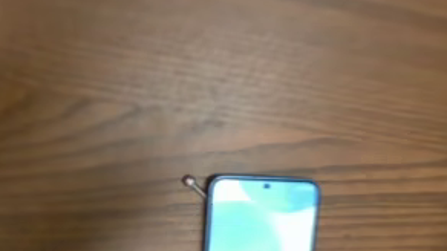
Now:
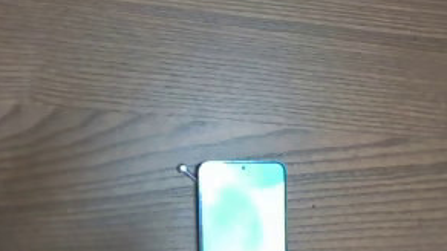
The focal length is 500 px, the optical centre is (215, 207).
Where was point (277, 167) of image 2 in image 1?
[308, 188]
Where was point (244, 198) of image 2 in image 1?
[263, 223]
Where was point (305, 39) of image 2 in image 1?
[362, 21]
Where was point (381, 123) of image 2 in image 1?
[442, 138]
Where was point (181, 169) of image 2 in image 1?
[187, 181]
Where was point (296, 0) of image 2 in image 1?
out of view
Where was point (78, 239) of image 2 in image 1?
out of view
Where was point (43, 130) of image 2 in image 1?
[10, 121]
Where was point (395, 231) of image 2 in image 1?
out of view
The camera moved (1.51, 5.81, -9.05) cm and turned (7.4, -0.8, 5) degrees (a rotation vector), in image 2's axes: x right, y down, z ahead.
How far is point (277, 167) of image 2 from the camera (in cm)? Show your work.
Same point in image 1: (308, 188)
Lens distortion: small
Without the rotation = (308, 188) rotated by (-7.4, 0.8, -5) degrees = (316, 244)
Parallax in y = 244 - 167 = 77 px
Pixels from centre = 244 - 207 = 37 px
Depth = (focal length × move down - pixels from centre × move ahead) / parallax = (500 × 5.81 - 37 × (-9.05)) / 77 = (2905 - (-334.85)) / 77 = 3239.85 / 77 = 42.1 cm
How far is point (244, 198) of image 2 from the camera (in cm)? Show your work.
Same point in image 1: (263, 223)
Lens distortion: small
Without the rotation = (263, 223) rotated by (-7.4, 0.8, -5) degrees = (275, 284)
Parallax in y = 284 - 198 = 86 px
Pixels from centre = 284 - 207 = 77 px
Depth = (focal length × move down - pixels from centre × move ahead) / parallax = (500 × 5.81 - 77 × (-9.05)) / 86 = (2905 - (-696.85)) / 86 = 3601.85 / 86 = 41.9 cm
